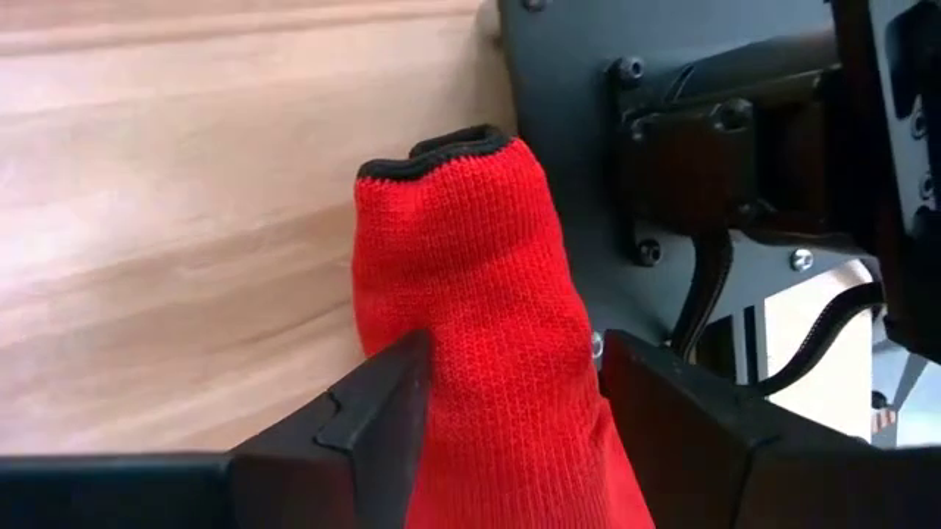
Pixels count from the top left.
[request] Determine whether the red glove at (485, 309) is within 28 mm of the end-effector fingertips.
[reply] Yes
